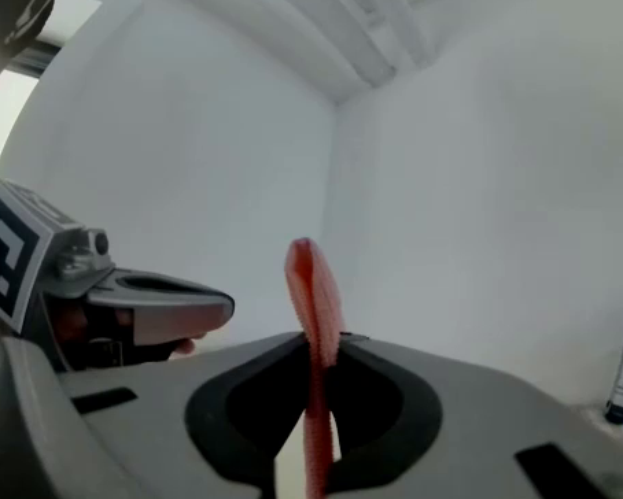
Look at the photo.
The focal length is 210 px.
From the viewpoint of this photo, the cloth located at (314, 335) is 0.095 meters away.
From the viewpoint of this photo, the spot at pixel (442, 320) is 0.510 meters away.
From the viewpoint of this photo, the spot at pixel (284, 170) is 0.769 meters away.
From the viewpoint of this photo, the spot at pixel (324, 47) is 0.629 meters away.
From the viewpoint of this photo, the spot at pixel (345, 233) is 0.800 meters away.
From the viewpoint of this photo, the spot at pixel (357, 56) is 0.639 meters away.
